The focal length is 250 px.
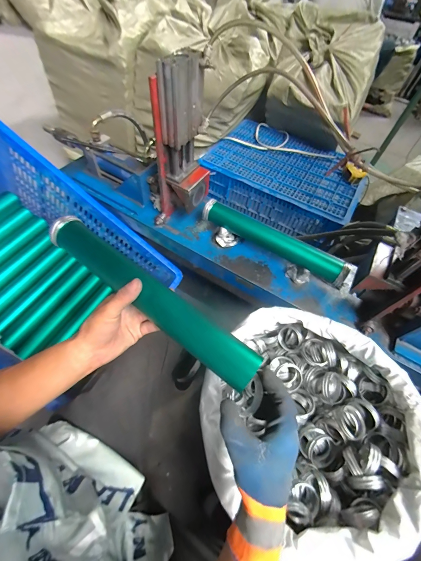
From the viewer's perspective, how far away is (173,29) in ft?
2.801

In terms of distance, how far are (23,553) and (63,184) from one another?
2.406 feet

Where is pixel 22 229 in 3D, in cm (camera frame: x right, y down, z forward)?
(-64.5, -17.4, 86.1)

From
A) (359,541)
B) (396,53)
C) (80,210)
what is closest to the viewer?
(359,541)

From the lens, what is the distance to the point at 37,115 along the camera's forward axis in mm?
2062

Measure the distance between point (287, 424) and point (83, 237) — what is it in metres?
0.394

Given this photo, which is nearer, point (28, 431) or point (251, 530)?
point (251, 530)

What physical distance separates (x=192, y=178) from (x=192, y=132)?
96 mm

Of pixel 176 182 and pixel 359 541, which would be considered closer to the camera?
pixel 359 541

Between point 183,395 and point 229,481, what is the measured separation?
1.782 feet

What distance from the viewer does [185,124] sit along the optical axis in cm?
48.5

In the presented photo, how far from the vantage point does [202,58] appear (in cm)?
41.7

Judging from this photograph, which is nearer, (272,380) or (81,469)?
(272,380)

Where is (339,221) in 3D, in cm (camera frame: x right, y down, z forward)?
(46.6, -21.2, 90.5)

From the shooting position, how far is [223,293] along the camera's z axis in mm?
1111

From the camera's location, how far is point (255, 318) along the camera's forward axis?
0.530 meters

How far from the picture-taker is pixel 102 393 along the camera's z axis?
485 mm

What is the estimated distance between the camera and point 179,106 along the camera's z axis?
1.465ft

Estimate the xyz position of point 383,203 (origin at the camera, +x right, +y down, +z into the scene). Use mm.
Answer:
(790, -350, 1145)

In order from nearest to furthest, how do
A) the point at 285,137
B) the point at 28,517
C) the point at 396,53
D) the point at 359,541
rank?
1. the point at 28,517
2. the point at 359,541
3. the point at 285,137
4. the point at 396,53

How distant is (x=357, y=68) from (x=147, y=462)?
153.5 cm

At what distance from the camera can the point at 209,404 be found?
0.441 m

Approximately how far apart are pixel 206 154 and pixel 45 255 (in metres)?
0.755
